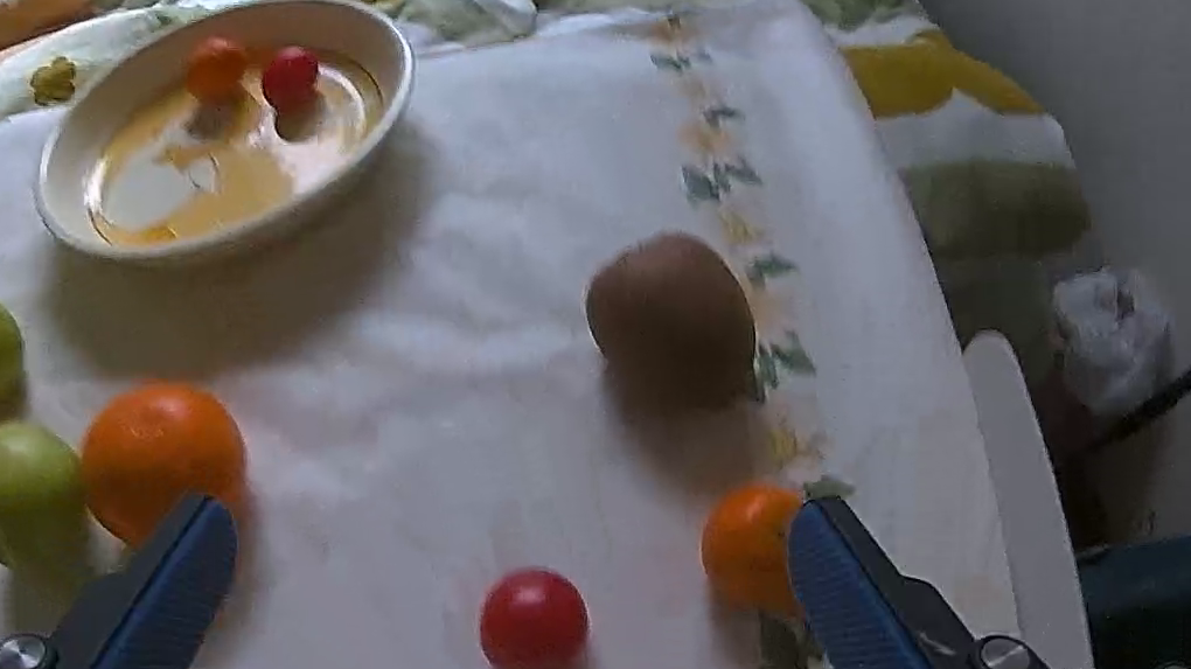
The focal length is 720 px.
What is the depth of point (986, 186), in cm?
44.6
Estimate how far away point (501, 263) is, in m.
0.288
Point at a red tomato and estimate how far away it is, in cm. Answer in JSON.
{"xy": [534, 624], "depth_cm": 18.3}
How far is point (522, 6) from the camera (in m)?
0.722
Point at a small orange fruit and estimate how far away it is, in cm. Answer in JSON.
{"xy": [157, 445], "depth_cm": 19.9}
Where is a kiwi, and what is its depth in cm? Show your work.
Pixel: (669, 318)
Edge pixels: (637, 244), (711, 407)
Apparent size = sqrt((711 - 637)**2 + (407 - 244)**2) = 179 px
True size ~ 6.0 cm
Depth = focal length * true size / apparent size = 720 * 6.0 / 179 = 24.1 cm
